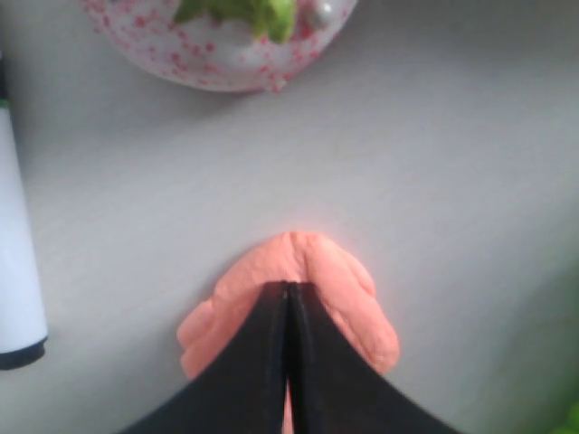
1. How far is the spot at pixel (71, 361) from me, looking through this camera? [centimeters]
11.6 cm
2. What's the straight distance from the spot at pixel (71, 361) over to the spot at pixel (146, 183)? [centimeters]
5.1 cm
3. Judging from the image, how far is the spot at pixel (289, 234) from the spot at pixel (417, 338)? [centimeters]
4.3 cm
